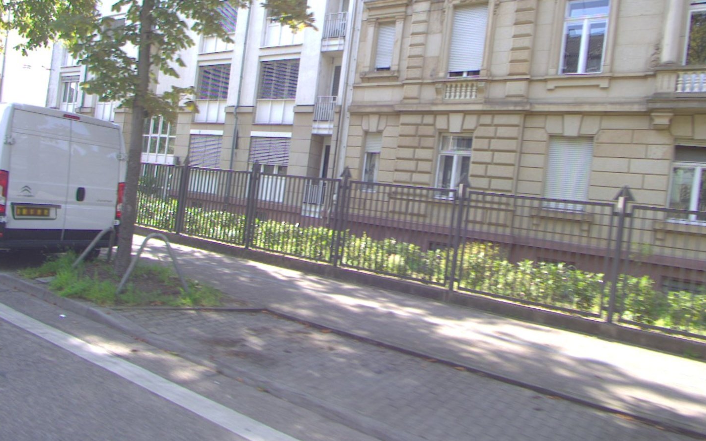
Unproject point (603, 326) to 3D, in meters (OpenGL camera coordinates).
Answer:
(3.72, -1.51, -7.21)

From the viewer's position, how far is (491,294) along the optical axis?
9823 millimetres

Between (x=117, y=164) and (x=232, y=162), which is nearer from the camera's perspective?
(x=117, y=164)

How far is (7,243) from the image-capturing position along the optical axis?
23.8ft

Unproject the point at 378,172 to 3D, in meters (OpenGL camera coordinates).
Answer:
(0.87, 1.59, -16.81)

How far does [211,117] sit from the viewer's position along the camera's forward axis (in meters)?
21.3

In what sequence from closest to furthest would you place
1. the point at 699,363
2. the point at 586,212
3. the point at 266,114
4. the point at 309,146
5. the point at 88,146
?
the point at 699,363
the point at 88,146
the point at 586,212
the point at 309,146
the point at 266,114

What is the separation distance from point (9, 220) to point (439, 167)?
11.5 meters

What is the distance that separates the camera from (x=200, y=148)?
2137 centimetres

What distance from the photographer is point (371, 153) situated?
17.4 m

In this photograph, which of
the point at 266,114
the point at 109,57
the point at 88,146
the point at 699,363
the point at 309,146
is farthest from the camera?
the point at 266,114

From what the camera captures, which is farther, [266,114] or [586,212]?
[266,114]

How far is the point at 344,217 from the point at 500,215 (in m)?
5.82

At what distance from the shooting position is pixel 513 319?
7713 millimetres

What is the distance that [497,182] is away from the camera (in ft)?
45.9

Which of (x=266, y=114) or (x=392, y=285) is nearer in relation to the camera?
(x=392, y=285)

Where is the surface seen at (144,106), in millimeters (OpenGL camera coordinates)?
(-2941, 1550, -6908)

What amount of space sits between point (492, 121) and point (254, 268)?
27.3 feet

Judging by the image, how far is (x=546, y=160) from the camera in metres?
13.6

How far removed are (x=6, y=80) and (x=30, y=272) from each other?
33.8 meters

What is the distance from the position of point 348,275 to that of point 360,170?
7716mm

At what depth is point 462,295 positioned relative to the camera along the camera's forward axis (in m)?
8.39

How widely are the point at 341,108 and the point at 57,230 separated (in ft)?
36.7
